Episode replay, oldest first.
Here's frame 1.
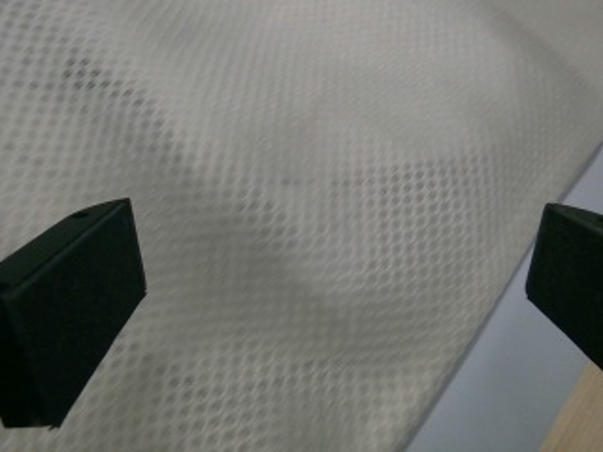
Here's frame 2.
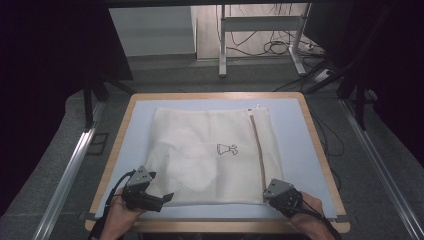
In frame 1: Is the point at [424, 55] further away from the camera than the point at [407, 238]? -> yes
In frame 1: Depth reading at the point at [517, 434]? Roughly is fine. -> about 14 cm
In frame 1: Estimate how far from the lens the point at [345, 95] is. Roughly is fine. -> about 17 cm
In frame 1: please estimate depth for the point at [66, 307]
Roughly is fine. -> about 7 cm
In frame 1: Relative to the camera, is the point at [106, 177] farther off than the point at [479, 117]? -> no
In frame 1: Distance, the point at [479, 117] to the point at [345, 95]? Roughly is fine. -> about 5 cm
